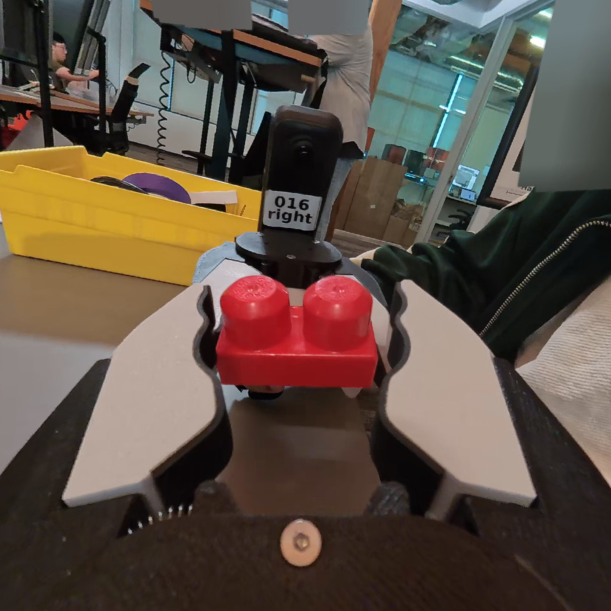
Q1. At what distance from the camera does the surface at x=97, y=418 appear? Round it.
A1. 3 in

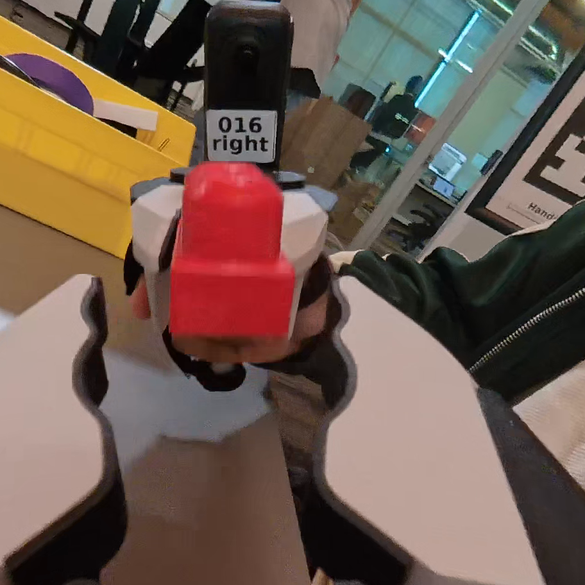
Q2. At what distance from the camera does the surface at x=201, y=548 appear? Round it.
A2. 9 in

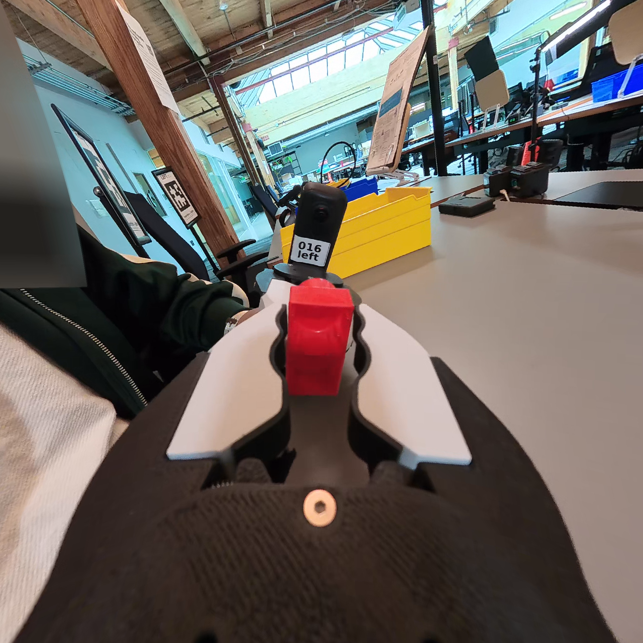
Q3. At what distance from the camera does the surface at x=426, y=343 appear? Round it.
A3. 11 in

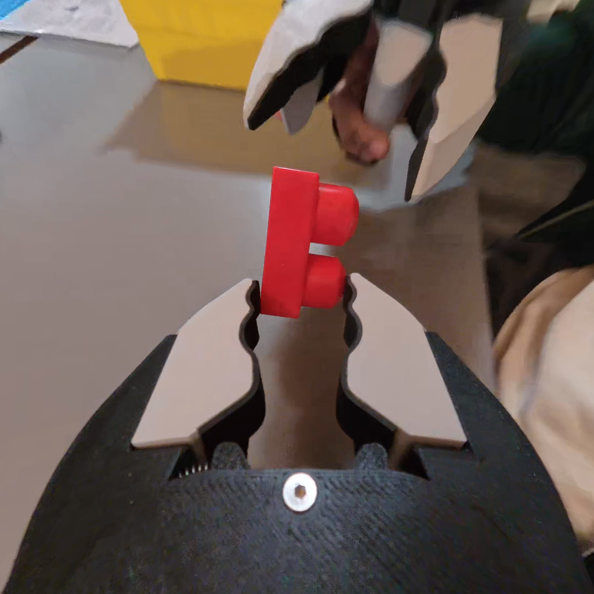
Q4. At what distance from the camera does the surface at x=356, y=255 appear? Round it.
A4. 9 in

